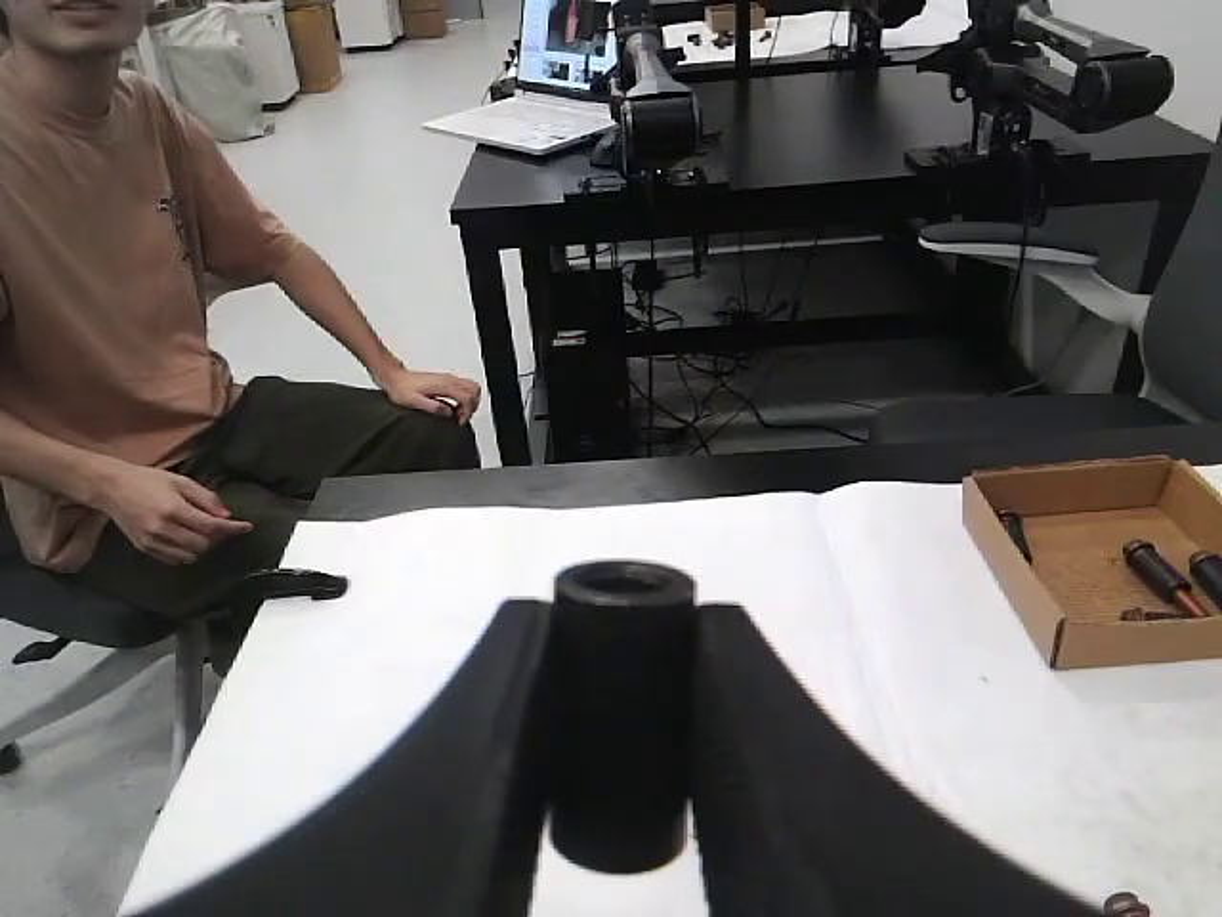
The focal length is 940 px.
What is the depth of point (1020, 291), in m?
2.14
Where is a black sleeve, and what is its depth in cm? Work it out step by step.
Pixel: (619, 711)
Opposite edges: (607, 873), (627, 563)
Size in the image = sqrt((627 - 607)^2 + (873 - 563)^2) = 311 px
True size: about 3.5 cm
Distance from the camera = focal length * true size / size in the image = 940 * 3.5 / 311 = 10.6 cm
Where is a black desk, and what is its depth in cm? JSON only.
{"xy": [802, 174], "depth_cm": 147.2}
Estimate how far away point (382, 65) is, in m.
6.03
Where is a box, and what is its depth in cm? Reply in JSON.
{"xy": [1070, 631], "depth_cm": 55.4}
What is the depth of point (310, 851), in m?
0.07
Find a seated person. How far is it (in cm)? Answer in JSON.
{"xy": [136, 323], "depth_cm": 120.4}
